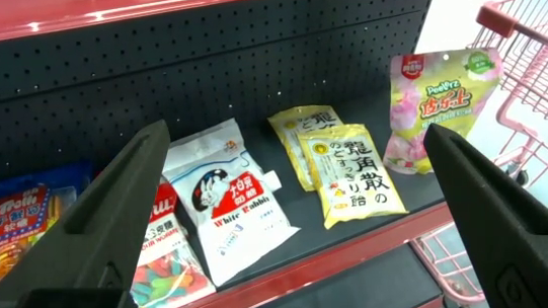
The z-distance from the camera to point column 456, row 87 is forty-nine centimetres.
The 3D distance between point column 26, row 215 and point column 102, row 93 comes to twenty-one centimetres.
Relative to the camera, point column 102, row 93 sits at a depth of fifty centimetres.
The z-distance from the camera to point column 171, row 174 is fifty-one centimetres.
The picture puts point column 452, row 258 at a depth of eighty-nine centimetres.
From where the picture was taken, point column 43, row 189 is about fifty-one centimetres away.
Seen from the camera, point column 27, row 143 lies at a depth of fifty-one centimetres.
